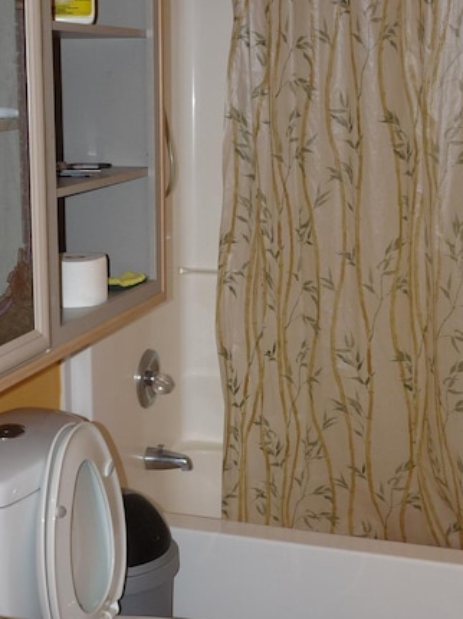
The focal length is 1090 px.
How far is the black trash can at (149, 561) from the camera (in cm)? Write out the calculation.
Opposite edges: (141, 494), (138, 616)
Real size ≈ 27.6 cm
Size in the image = √((141 - 138)² + (616 - 494)²) = 122 px
Distance from the camera = focal length · real size / size in the image = 1090 · 27.6 / 122 = 246.6 cm
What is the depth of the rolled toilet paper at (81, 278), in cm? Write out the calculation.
Opposite edges: (84, 254), (84, 309)
Real size ≈ 10.4 cm
Size in the image = 309 - 254 = 55 px
Distance from the camera = focal length · real size / size in the image = 1090 · 10.4 / 55 = 206.1 cm
